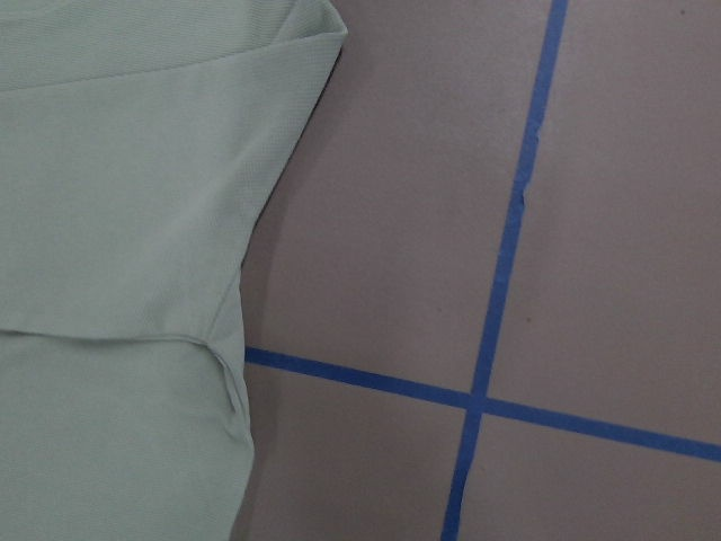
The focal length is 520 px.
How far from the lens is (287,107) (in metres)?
0.335

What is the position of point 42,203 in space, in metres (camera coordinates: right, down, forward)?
(-0.209, -0.043, 0.339)

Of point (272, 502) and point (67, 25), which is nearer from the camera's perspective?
point (272, 502)

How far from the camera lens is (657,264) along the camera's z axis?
0.318 m

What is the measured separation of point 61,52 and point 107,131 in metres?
0.065

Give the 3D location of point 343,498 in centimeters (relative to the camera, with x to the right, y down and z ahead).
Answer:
(-1.2, 14.2, 32.2)

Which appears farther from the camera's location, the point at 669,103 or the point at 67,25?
the point at 67,25

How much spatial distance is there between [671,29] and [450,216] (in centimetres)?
18.1

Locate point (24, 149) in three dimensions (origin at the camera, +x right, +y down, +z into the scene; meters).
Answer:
(-0.223, -0.079, 0.343)

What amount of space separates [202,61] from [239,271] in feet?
0.462

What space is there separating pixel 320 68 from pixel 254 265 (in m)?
0.133

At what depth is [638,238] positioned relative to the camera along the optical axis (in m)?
0.319

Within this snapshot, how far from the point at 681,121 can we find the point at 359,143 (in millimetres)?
199

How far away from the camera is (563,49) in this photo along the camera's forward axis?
328 mm

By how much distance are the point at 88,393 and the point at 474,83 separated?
31.4cm

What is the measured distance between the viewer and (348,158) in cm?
33.3

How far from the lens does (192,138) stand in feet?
1.114

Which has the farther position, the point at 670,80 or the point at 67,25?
the point at 67,25

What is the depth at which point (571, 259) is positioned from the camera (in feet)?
1.053

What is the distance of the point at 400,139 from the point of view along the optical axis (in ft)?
1.088

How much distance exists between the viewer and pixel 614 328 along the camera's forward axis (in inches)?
12.49
